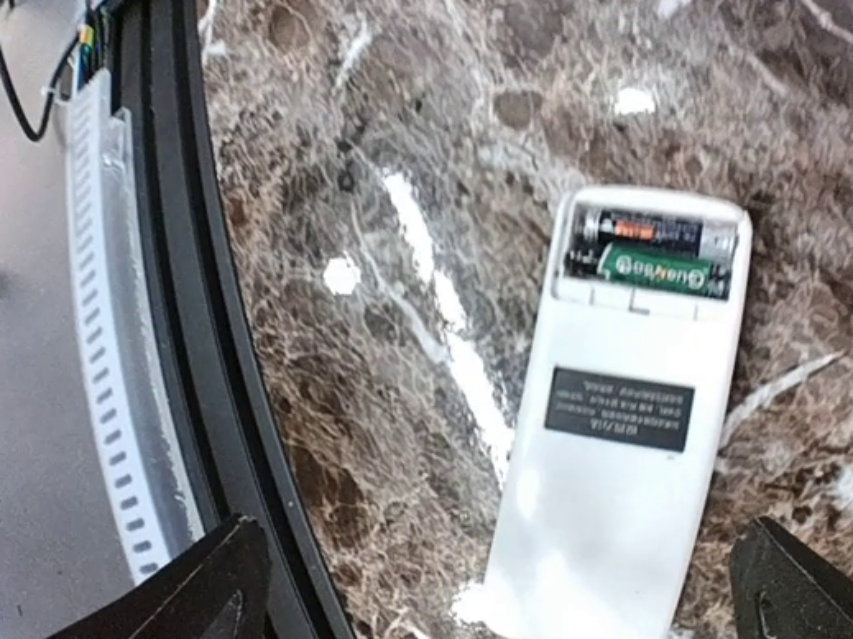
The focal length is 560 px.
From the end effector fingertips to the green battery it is 8.3 cm.
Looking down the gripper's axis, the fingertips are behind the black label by 5.0 cm.
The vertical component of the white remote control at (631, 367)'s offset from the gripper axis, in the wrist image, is 0.5 cm up.
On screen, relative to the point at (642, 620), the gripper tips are higher.
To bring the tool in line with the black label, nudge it right.
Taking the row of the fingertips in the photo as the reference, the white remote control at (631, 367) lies above it.
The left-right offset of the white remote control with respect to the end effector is 3.3 cm right.
